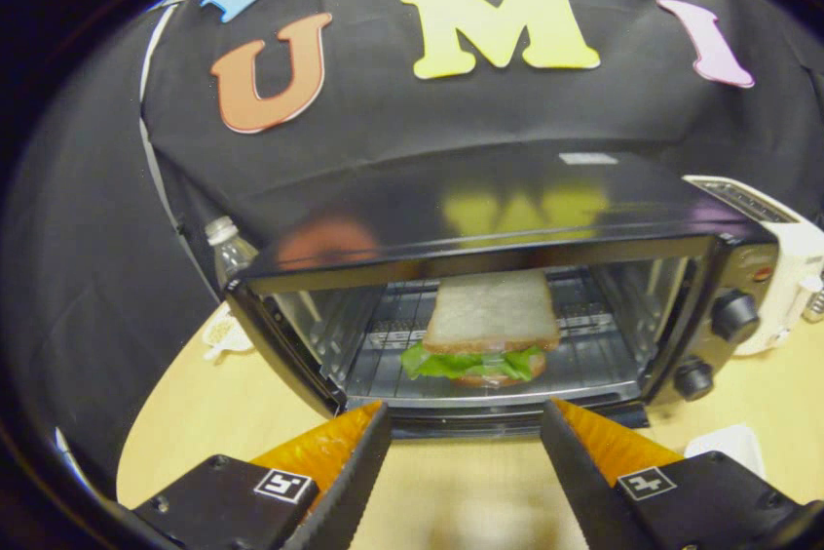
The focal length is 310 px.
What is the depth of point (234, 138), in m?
0.51
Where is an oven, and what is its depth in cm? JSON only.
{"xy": [655, 257], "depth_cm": 13.3}
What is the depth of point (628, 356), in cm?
23.7
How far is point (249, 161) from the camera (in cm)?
54.8
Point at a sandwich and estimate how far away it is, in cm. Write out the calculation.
Location: (491, 335)
Edge pixels: (425, 335), (557, 325)
Size in pixels = √((557 - 425)² + (335 - 325)²) = 132 px
Real size ≈ 11.4 cm
Depth = focal length · real size / size in pixels = 310 · 11.4 / 132 = 26.8 cm
